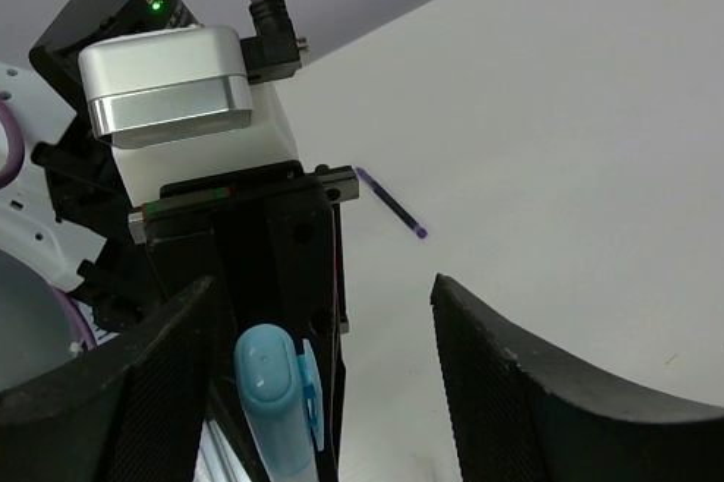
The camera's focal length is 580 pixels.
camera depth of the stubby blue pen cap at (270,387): 12.5 centimeters.
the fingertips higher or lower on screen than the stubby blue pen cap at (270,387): Higher.
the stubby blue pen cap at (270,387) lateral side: Left.
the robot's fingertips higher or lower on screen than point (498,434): Higher.
